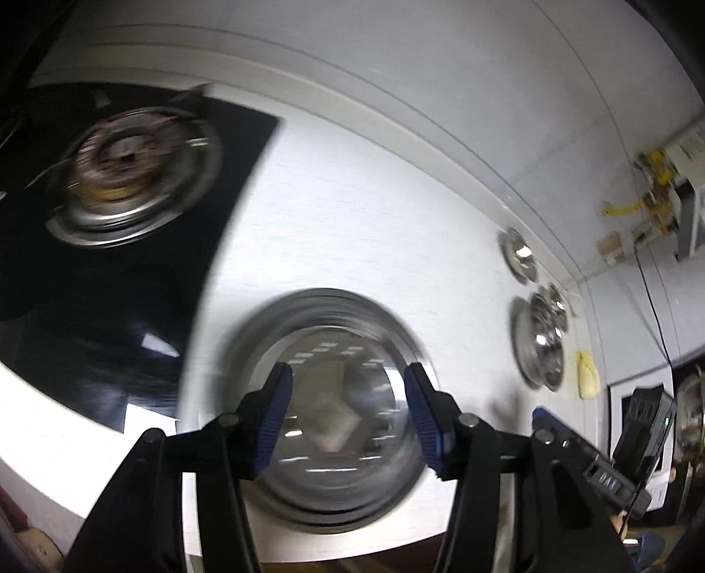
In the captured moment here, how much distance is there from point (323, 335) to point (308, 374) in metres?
0.04

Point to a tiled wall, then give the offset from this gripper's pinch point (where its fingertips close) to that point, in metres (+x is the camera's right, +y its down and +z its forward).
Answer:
(440,88), offset (0.136, -0.343, 0.165)

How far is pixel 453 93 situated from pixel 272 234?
13.41 inches

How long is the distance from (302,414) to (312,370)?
1.42 inches

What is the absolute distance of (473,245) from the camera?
16.49 inches

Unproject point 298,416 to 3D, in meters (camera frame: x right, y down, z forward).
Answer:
(-0.039, 0.091, 0.188)

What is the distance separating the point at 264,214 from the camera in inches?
9.55

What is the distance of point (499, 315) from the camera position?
38.3 cm

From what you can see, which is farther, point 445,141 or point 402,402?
point 445,141

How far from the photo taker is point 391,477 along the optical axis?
19.8 centimetres

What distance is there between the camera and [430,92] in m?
0.30

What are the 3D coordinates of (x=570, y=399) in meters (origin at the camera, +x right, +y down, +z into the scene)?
(0.558, 0.259, 0.471)

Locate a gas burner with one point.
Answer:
(128,176)

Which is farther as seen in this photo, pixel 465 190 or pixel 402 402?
pixel 465 190

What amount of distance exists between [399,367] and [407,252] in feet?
0.47

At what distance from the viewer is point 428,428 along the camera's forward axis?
84mm

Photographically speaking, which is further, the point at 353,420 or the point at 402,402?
the point at 402,402

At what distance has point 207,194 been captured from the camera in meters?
0.21

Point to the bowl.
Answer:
(539,344)

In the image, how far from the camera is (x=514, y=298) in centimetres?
43.5

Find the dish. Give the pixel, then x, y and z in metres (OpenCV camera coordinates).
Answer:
[520,260], at (0.365, -0.077, 0.489)
